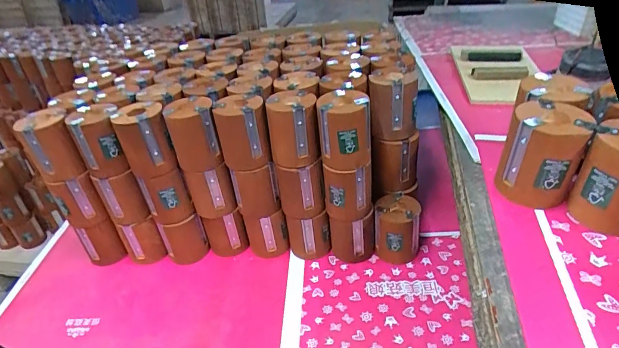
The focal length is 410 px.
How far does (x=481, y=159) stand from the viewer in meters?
0.570

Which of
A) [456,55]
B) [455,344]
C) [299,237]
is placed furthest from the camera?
[456,55]

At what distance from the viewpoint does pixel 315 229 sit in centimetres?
73.0

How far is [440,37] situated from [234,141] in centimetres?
66.8

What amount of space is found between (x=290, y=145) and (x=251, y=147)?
64 mm

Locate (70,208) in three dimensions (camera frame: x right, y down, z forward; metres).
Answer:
(-0.417, 0.061, 0.715)

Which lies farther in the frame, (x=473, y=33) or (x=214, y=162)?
(x=473, y=33)

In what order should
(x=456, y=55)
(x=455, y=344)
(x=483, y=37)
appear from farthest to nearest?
1. (x=483, y=37)
2. (x=456, y=55)
3. (x=455, y=344)

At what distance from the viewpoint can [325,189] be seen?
0.679m

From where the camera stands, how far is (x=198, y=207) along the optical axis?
2.411ft

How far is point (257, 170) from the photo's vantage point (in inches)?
26.39

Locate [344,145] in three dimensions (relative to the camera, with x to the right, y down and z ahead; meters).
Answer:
(0.054, -0.043, 0.619)

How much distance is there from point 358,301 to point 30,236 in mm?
1197

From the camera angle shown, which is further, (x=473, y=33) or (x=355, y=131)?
(x=473, y=33)

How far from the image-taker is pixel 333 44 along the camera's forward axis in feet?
2.963

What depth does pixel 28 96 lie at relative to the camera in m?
1.517

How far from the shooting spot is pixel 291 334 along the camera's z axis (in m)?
0.628

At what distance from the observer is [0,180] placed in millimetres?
1271

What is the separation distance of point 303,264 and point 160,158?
0.314 m

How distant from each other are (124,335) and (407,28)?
1027 millimetres

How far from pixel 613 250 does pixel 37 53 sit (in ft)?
6.019

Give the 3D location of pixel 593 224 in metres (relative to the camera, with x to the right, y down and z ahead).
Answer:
(0.311, 0.056, 0.450)

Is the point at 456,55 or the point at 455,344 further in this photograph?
the point at 456,55
